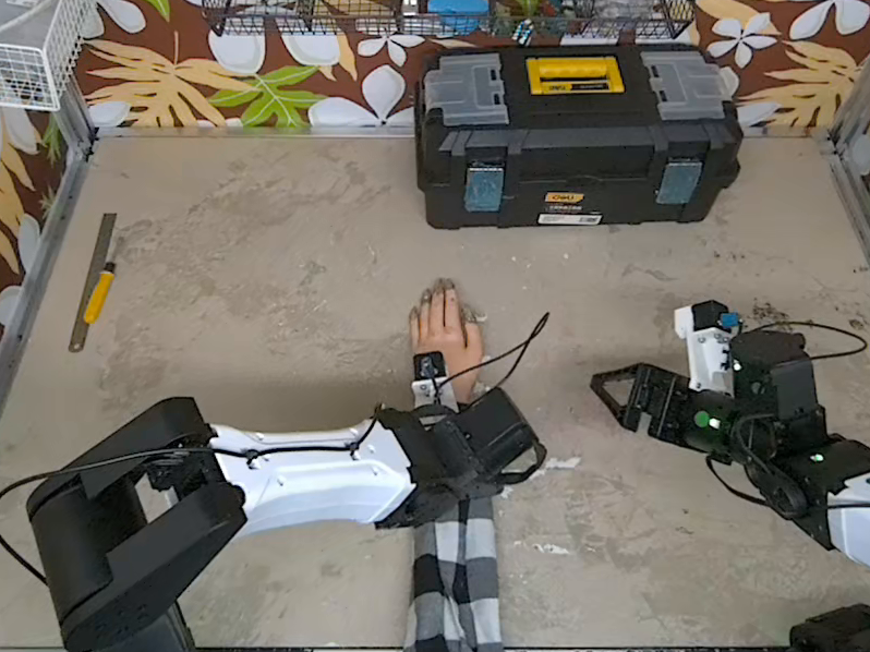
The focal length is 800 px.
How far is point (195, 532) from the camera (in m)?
0.444
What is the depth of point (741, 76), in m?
1.195
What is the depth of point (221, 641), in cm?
79.4
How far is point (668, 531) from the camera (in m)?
0.862
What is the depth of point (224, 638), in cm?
79.8
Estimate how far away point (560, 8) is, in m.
0.992
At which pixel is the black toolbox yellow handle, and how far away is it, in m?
(588, 133), 0.990 m
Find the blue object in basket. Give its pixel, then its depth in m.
(454, 4), 0.962 m
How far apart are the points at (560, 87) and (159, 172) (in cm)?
60.6
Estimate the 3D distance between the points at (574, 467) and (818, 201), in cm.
57.2
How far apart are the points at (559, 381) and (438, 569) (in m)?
0.282
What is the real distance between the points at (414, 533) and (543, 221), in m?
0.447
